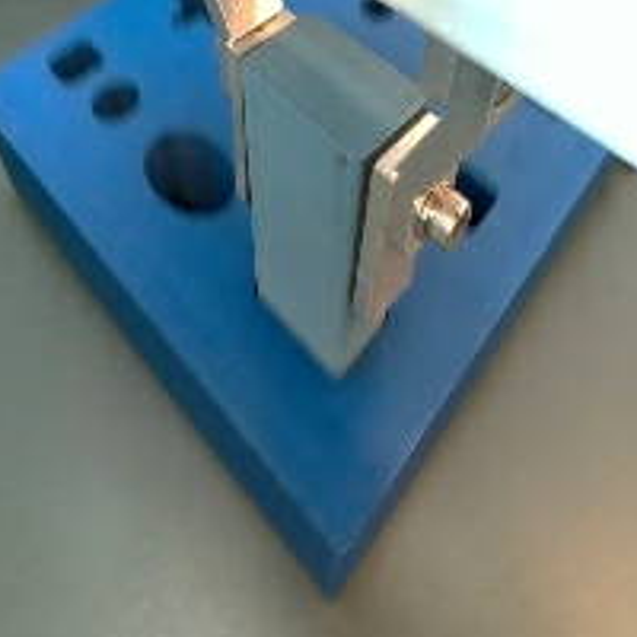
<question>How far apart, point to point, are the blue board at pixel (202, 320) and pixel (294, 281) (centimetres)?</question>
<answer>3.9</answer>
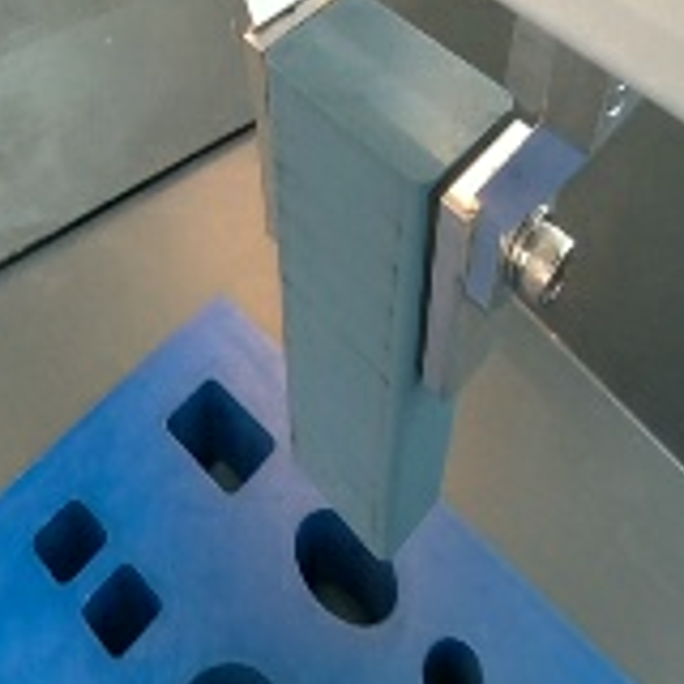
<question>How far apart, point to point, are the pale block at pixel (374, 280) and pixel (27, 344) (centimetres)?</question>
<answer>30.4</answer>
